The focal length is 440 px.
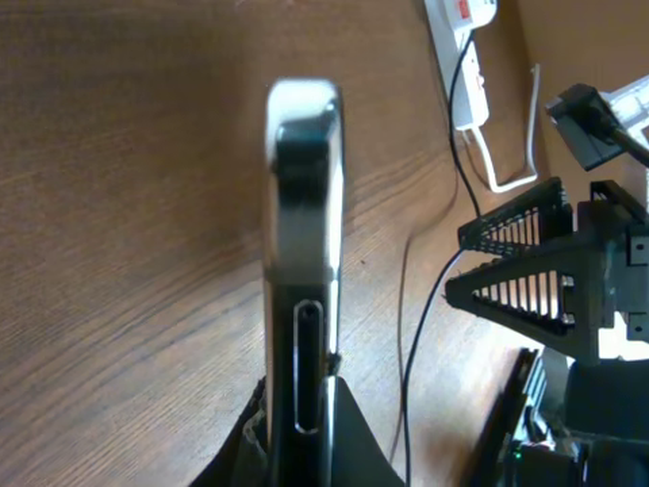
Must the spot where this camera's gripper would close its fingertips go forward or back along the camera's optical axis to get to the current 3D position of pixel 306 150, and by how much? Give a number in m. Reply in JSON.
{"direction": "back", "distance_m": 0.036}

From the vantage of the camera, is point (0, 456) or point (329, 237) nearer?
point (329, 237)

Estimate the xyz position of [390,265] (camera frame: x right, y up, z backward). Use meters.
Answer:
(0.057, -0.019, -0.385)

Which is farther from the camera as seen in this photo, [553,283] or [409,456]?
[409,456]

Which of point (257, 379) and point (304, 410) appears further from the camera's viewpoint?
point (257, 379)

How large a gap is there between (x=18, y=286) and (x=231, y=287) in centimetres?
10.7

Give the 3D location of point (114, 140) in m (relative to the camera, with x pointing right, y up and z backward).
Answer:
(-0.100, 0.049, -0.206)

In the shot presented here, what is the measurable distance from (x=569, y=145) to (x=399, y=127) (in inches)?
7.76

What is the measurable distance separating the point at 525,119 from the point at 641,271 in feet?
2.00

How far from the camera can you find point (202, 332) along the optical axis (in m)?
0.23

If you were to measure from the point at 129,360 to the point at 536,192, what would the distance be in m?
0.28

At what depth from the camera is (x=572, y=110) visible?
0.23 meters

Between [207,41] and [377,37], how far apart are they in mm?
201

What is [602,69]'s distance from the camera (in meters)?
0.72

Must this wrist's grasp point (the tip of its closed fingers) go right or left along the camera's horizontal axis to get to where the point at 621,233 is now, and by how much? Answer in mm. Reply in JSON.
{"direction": "right", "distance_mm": 148}

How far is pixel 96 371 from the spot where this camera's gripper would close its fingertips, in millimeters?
138

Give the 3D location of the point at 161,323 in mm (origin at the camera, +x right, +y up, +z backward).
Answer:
(-81, -40, -217)

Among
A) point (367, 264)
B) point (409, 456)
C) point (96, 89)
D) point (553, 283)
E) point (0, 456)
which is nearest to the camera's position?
point (0, 456)

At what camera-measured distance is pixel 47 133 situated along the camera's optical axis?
0.18m

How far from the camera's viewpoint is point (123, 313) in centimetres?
20.2

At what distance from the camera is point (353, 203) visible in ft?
1.15

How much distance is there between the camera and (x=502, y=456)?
492 millimetres

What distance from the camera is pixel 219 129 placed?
255 millimetres

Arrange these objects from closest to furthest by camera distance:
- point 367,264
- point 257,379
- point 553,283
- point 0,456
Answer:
point 0,456, point 553,283, point 257,379, point 367,264

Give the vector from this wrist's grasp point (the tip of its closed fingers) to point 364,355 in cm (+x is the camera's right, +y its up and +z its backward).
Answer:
(3.5, -5.3, -25.0)

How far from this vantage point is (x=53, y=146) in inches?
7.28

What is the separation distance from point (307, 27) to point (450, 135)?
24.2cm
